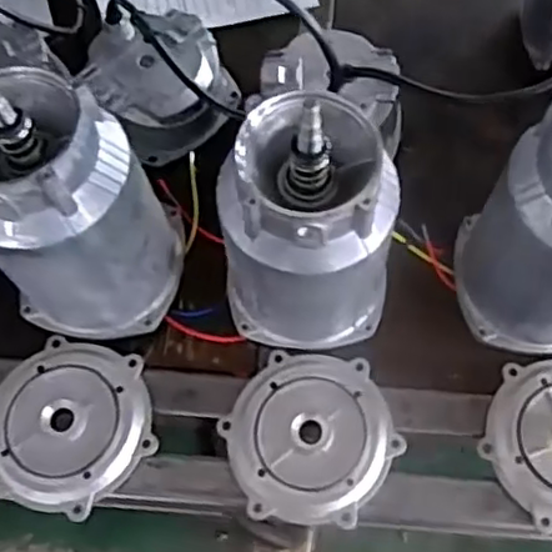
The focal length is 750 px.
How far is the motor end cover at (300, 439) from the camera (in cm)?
57.7
